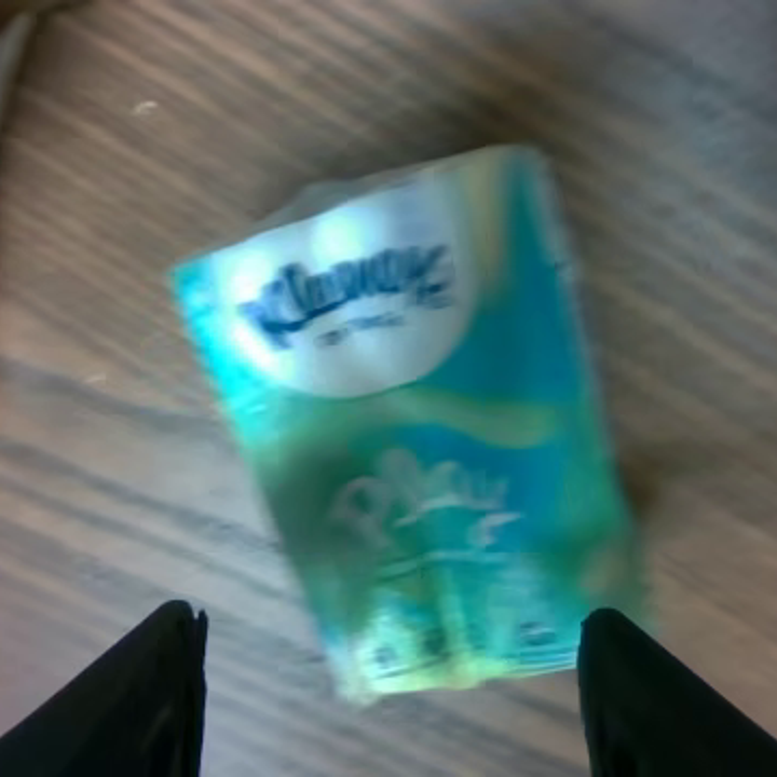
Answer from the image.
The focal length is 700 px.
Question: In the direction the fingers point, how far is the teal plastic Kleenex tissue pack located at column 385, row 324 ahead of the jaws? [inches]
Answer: Estimated 0.6 in.

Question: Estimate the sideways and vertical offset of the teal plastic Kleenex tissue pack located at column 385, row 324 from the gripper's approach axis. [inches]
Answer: Shift 0.1 in left and 1.6 in up.

